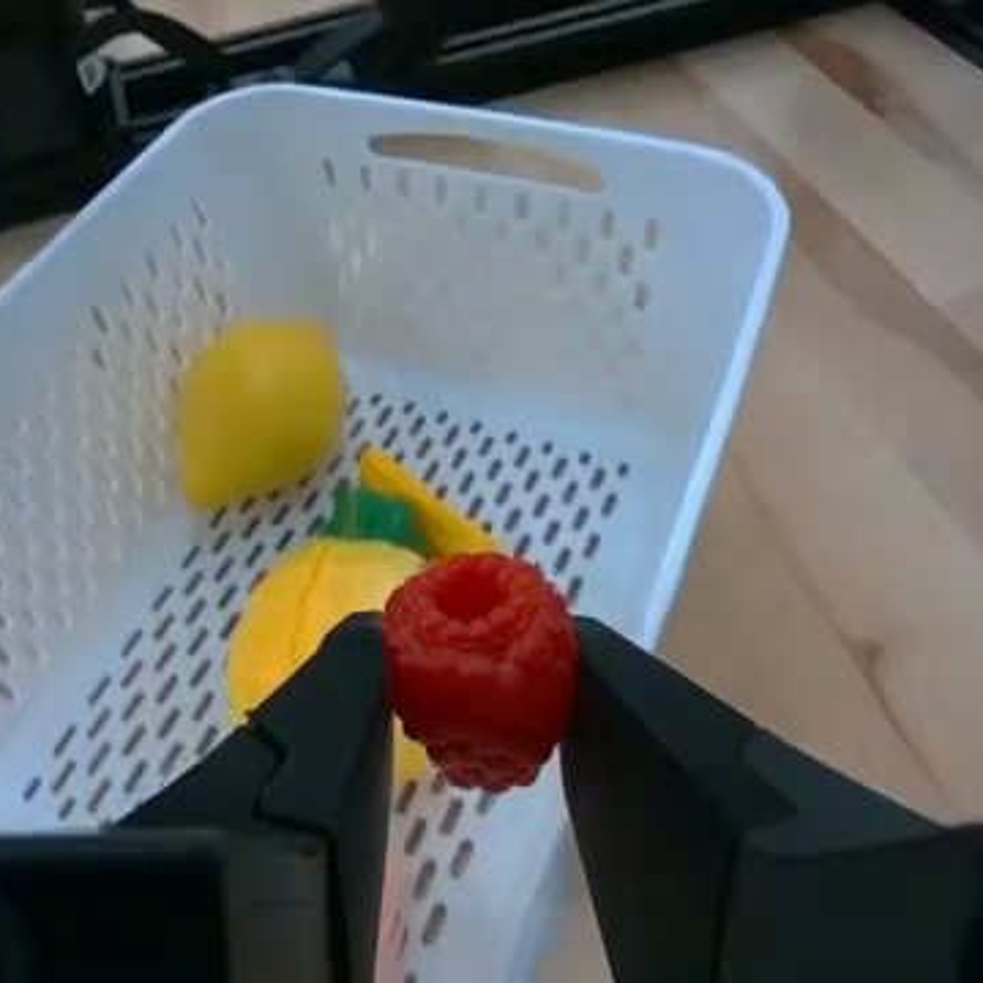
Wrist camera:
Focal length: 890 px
Prompt: Judging by the image, which way, down or up, should the tiny round red toy berry near (476, 618) go to reach the lemon near (263, 386)?
Response: up

Prompt: Depth check: is the lemon near (263, 386) closer to or farther from the camera than the tiny round red toy berry near (476, 618) is? Answer closer or farther.
Response: farther

Prompt: Is the lemon near (263, 386) small enough across to fit between gripper fingers set to 2 cm?
Response: no

Prompt: Which lateral direction should the lemon near (263, 386) be displaced in so that it is horizontally centred in the frame, the camera remaining stationary?
Response: right

Prompt: To place the lemon near (263, 386) at the tiny round red toy berry near (476, 618), which direction across the image would it travel, left or right?
Response: right

